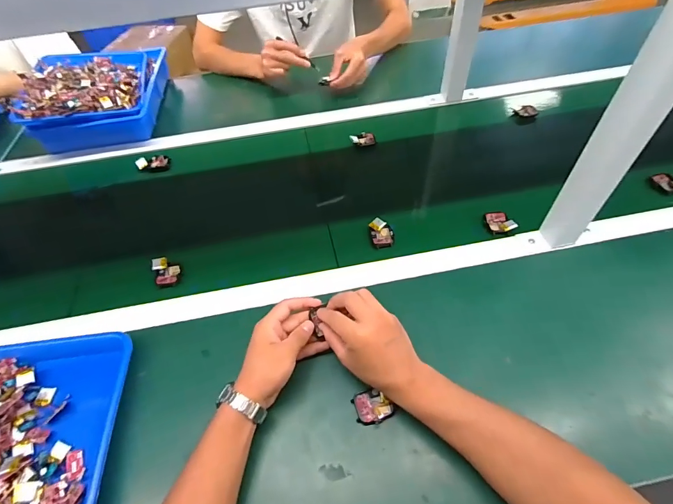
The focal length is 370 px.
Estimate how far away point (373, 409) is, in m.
0.430
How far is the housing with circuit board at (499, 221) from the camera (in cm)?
60.6
